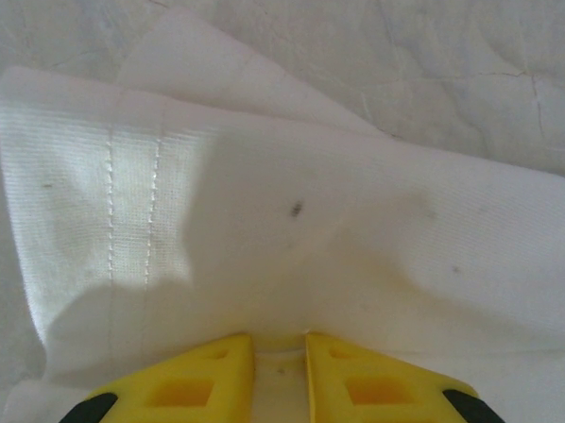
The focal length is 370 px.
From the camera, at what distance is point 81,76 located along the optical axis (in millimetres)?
81

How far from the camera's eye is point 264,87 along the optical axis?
95mm

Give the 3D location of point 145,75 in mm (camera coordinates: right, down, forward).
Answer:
(-33, -33, 89)

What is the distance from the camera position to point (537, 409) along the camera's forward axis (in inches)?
4.67

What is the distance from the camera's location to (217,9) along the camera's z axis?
0.083 metres

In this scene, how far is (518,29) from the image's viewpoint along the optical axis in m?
0.094

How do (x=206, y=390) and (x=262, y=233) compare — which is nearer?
(x=206, y=390)

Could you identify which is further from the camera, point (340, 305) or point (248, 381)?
point (340, 305)

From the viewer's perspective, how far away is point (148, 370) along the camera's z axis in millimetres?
70

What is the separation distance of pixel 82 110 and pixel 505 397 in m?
0.146

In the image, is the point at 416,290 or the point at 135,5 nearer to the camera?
the point at 135,5

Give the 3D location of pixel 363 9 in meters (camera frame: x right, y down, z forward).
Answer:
(0.019, -0.048, 0.088)

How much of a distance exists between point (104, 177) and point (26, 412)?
2.34 inches

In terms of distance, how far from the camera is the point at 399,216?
0.101 metres

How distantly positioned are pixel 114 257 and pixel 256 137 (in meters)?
0.046

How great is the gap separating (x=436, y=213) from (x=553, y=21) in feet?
0.184

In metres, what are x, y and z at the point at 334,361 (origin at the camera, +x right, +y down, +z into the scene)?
(0.011, 0.030, 0.074)

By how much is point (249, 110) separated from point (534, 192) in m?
0.081

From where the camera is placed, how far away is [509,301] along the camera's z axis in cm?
11.1

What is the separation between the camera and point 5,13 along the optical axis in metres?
0.077

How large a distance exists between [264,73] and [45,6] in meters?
0.049
